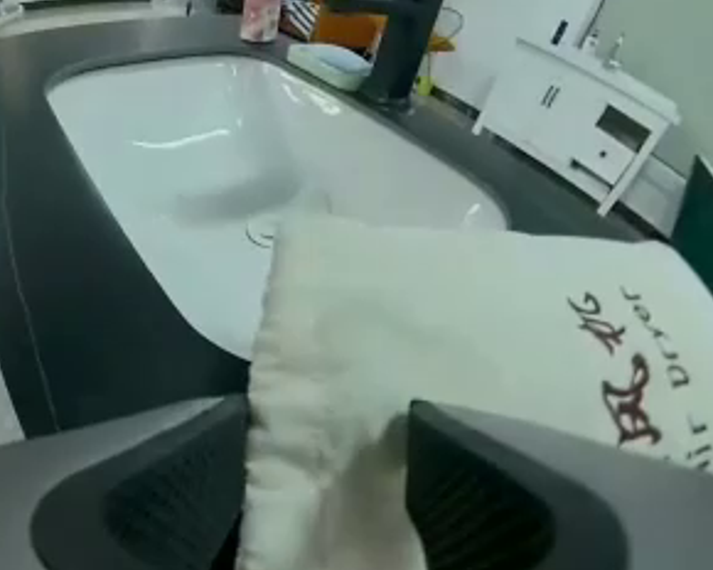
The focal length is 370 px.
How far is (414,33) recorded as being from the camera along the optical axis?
0.34m

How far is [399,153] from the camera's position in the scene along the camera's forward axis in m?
0.37

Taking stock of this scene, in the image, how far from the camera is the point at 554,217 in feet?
1.09

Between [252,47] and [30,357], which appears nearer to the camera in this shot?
[30,357]

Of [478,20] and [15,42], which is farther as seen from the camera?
[478,20]

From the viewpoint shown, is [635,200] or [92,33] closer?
[92,33]

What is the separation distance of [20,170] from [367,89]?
36.0 centimetres

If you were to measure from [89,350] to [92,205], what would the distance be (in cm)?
10.0

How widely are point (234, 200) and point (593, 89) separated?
6.896 ft

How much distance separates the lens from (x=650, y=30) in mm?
1672

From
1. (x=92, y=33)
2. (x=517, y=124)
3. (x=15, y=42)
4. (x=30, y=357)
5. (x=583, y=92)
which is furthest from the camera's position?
(x=517, y=124)

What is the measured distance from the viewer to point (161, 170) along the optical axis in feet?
1.16

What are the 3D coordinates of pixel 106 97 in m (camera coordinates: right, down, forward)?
(-0.266, -0.194, 0.313)

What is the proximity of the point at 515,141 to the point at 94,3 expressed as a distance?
4294mm

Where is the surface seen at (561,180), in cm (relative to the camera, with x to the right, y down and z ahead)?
(136.7, -65.1, 224.5)

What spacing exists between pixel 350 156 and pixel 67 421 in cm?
35.3

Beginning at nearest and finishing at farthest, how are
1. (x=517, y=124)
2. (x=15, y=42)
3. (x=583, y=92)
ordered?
(x=15, y=42) < (x=583, y=92) < (x=517, y=124)

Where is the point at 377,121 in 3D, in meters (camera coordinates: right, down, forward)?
(0.025, -0.178, 0.383)

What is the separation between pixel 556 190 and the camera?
0.38m

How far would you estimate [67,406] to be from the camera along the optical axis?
0.12 m

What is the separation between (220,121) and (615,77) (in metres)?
2.18

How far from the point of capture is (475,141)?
0.40 m

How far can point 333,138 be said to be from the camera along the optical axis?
399mm
